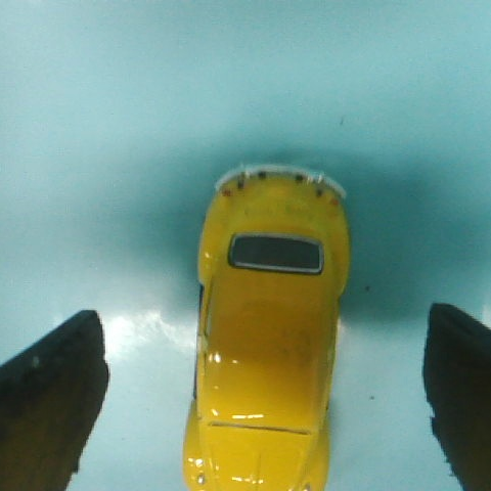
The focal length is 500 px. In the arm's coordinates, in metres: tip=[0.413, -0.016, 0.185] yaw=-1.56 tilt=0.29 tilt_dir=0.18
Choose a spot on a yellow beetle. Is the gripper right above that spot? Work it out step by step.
Yellow beetle: pixel (273, 266)
Where the gripper would land: (261, 340)
Error right in the image ~ 0.002 m
Error up in the image ~ 0.020 m
Image right, in the arm's axes = (cos(yaw), sin(yaw)) = (cos(-1.56), sin(-1.56)) = (0.011, -1.000)
Image up, in the arm's axes = (-sin(yaw), cos(yaw)) = (1.000, 0.011)
Move = error right * image right + error up * image up = 0.002 * (0.011, -1.000) + 0.020 * (1.000, 0.011) = (0.020, -0.002) m
Goal = tip + move = (0.413, -0.016) + (0.020, -0.002) = (0.433, -0.018) m
Distance to move = sqrt(0.020**2 + (-0.002)**2) = 0.02010 m
Lined up (within 0.02 m)? 0.02010 >= 0.02, so no
